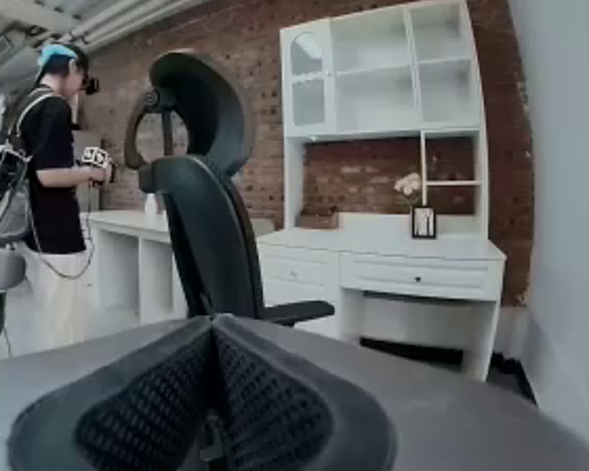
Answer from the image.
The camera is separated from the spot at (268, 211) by 7.2 feet.
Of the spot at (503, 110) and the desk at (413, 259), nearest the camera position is the desk at (413, 259).
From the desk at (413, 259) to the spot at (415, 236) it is 1.0 feet.
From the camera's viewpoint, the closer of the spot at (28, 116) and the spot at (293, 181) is the spot at (28, 116).
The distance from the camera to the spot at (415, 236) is 5.0 feet.
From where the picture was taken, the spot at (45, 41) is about 8.1 feet away.
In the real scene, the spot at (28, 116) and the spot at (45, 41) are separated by 10.1 feet, point to point.
